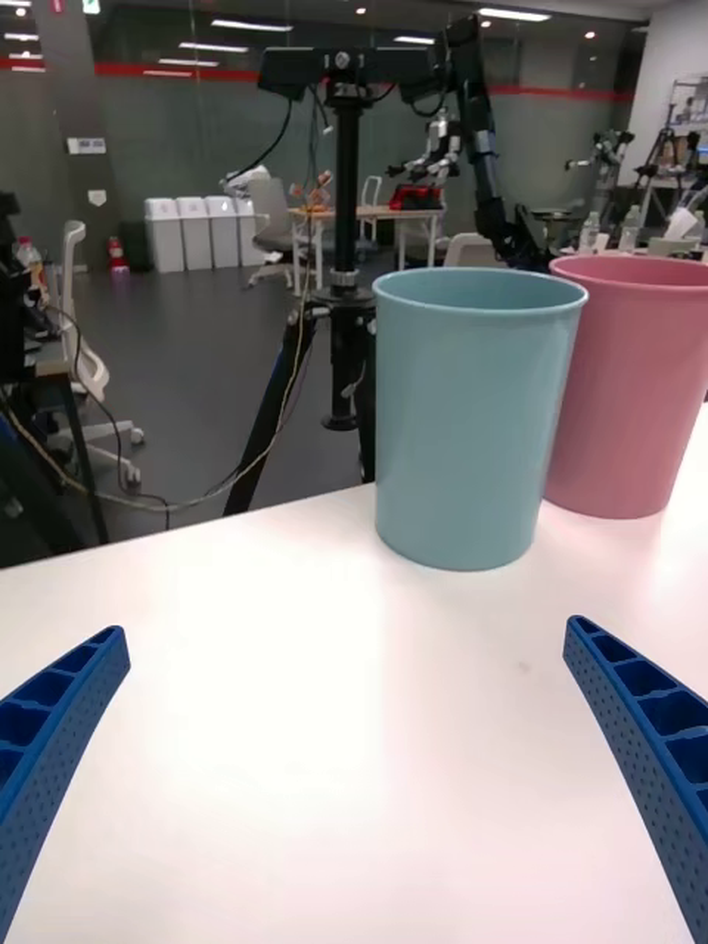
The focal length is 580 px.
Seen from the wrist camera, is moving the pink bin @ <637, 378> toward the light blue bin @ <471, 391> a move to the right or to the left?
left
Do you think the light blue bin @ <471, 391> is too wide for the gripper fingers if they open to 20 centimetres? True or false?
false
